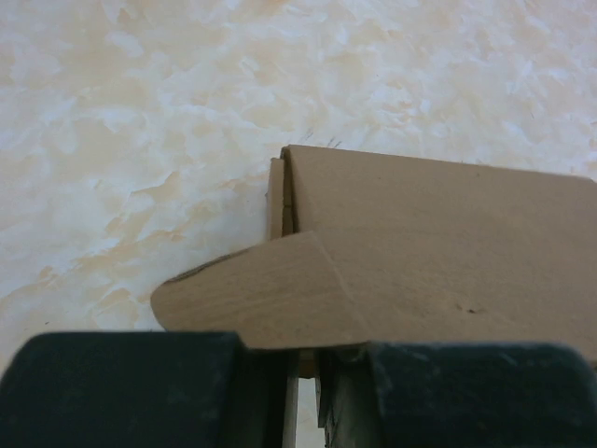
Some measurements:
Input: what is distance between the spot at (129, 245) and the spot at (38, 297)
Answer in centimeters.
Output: 4.7 cm
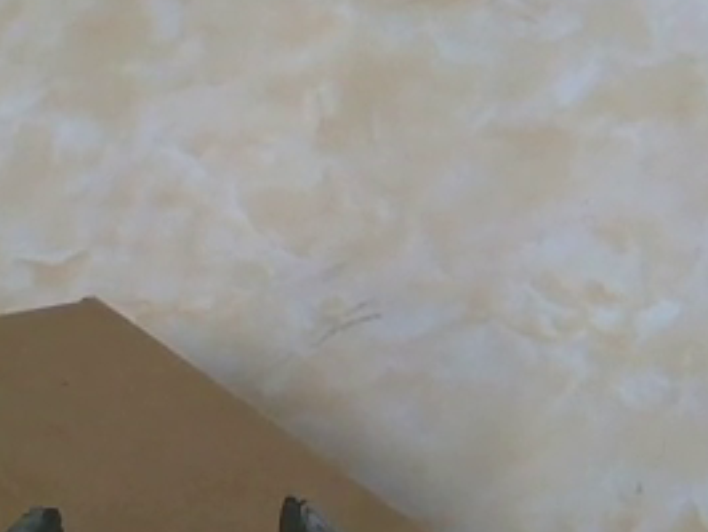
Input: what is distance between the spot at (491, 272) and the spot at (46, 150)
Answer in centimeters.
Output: 16.9 cm
